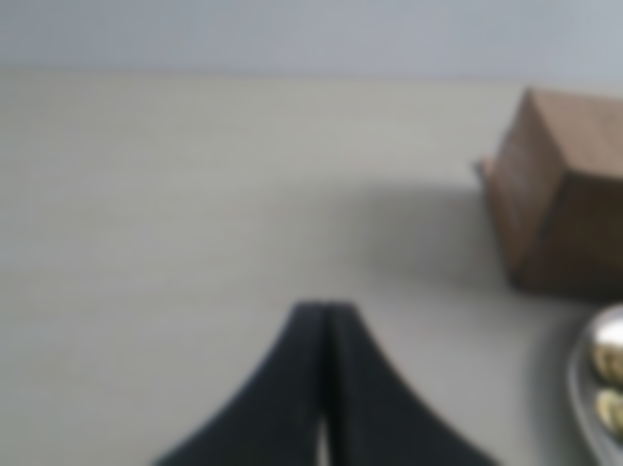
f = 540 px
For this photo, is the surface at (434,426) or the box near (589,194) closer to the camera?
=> For the surface at (434,426) versus the box near (589,194), closer to the camera is the surface at (434,426).
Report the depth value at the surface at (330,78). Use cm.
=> The scene depth at the surface at (330,78) is 67.4 cm.
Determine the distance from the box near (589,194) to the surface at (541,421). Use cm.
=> Straight-line distance, the box near (589,194) to the surface at (541,421): 13.9 cm.
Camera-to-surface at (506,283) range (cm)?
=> The surface at (506,283) appears at a camera distance of 39.7 cm.
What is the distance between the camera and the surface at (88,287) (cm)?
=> Along the camera's viewing axis, the surface at (88,287) is 36.1 cm out.
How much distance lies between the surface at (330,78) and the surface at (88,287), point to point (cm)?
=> Measured in 3D, the distance from the surface at (330,78) to the surface at (88,287) is 42.5 cm.
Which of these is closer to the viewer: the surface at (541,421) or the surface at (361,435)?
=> For the surface at (541,421) versus the surface at (361,435), closer to the camera is the surface at (361,435).
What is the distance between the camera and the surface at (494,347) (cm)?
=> The z-distance from the camera to the surface at (494,347) is 34.9 cm.
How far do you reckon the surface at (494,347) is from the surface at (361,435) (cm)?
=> Measured in 3D, the distance from the surface at (494,347) to the surface at (361,435) is 30.4 cm.
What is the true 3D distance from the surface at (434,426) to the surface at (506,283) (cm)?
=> distance from the surface at (434,426) to the surface at (506,283) is roughly 34.7 cm
